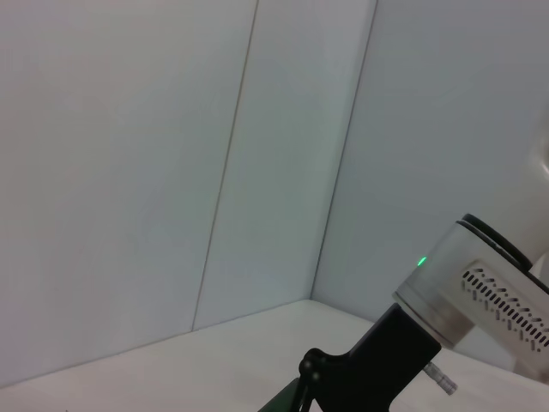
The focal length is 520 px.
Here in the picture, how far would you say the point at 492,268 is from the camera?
347mm

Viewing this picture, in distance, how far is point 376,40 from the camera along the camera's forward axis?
1031 millimetres

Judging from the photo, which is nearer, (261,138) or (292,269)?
(261,138)

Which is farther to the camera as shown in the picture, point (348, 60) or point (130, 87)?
point (348, 60)

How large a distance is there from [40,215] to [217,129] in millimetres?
273

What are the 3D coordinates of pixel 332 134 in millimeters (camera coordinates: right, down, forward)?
(123, -144, 1012)

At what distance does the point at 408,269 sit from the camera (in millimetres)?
1005

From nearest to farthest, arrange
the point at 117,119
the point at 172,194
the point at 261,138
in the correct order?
the point at 117,119 → the point at 172,194 → the point at 261,138

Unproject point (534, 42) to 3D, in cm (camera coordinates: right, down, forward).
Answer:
(44.9, -28.1, 89.1)

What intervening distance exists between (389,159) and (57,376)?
70.6 cm

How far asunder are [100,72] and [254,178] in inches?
13.10

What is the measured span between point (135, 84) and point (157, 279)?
0.248 meters

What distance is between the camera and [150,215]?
0.632 metres

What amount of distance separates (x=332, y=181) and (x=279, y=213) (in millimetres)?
205

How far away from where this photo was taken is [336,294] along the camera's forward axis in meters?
1.074

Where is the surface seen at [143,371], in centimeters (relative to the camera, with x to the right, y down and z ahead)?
(-14.7, 19.1, 61.7)

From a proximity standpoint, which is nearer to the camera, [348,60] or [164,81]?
[164,81]

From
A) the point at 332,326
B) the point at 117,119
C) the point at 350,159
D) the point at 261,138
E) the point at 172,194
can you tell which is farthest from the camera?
the point at 350,159

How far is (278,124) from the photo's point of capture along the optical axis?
833mm

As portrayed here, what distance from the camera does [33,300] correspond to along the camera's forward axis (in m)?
0.519

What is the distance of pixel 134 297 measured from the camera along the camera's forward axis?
64.2cm

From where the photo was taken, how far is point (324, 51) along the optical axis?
90.9 centimetres

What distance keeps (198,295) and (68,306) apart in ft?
0.747
